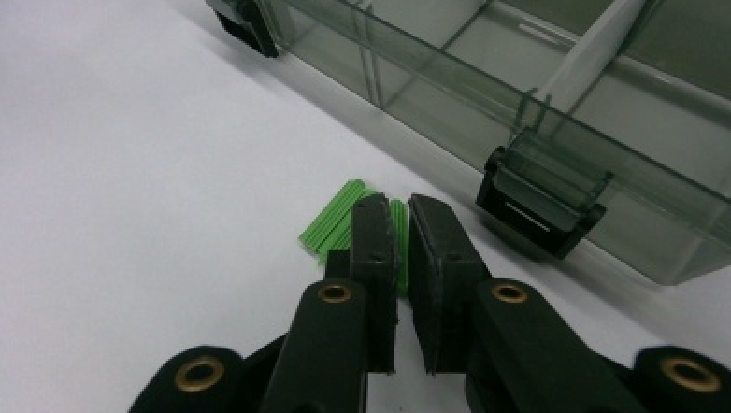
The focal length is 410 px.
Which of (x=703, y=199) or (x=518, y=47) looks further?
(x=518, y=47)

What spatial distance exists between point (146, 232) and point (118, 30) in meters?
0.103

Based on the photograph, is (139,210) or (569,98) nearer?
(569,98)

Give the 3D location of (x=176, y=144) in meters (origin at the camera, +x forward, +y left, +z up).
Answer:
(0.142, 0.066, 0.022)

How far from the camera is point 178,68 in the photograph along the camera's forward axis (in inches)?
6.24

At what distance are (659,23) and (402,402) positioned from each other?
0.127 metres

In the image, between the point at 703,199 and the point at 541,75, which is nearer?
the point at 703,199

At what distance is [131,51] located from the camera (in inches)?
6.57

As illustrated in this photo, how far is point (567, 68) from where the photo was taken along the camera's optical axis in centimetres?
8.4

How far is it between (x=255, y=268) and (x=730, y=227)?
0.108m

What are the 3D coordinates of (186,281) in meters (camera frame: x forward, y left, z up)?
(0.120, 0.053, -0.022)

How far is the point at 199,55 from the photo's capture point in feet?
0.524

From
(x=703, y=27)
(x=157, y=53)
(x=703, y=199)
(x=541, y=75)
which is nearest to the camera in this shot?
(x=703, y=199)

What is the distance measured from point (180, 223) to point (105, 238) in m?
0.026

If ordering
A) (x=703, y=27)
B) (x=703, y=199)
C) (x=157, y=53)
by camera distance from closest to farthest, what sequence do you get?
(x=703, y=199) → (x=703, y=27) → (x=157, y=53)

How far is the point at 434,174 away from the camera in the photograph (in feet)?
0.405

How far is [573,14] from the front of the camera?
0.429ft

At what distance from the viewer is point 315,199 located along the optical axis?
0.412 feet

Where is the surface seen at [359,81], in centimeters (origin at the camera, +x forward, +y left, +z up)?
(12.9, 0.2, 4.0)

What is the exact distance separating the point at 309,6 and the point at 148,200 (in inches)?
3.18

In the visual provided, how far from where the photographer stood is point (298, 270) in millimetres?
117

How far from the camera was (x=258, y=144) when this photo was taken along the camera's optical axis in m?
0.137
